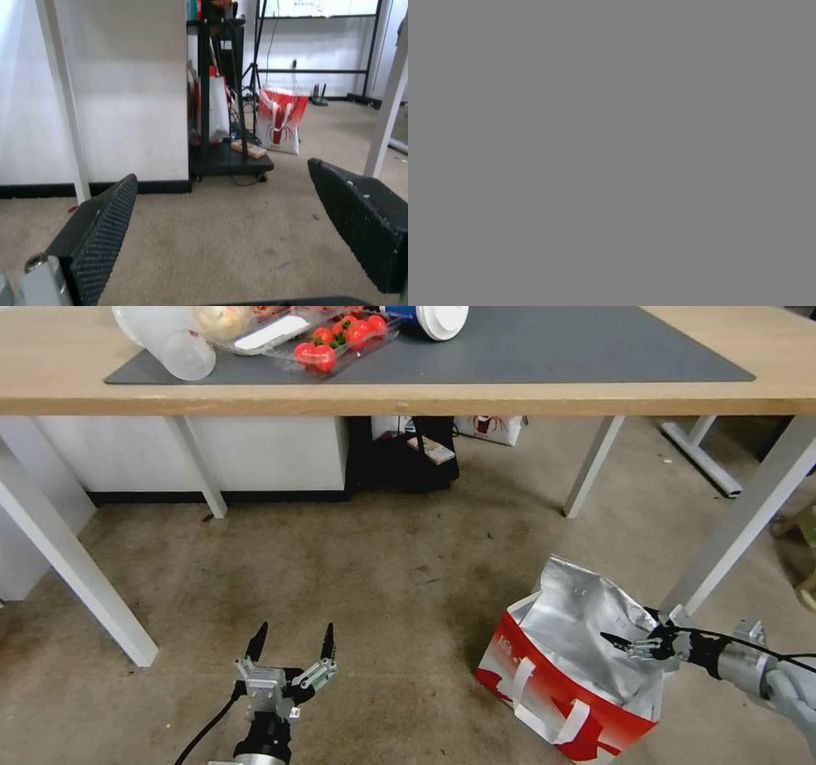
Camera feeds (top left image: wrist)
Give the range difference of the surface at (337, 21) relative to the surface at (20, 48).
195.8 centimetres

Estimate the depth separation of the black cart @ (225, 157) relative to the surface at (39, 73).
29.6 centimetres

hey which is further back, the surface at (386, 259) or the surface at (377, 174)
The surface at (377, 174)

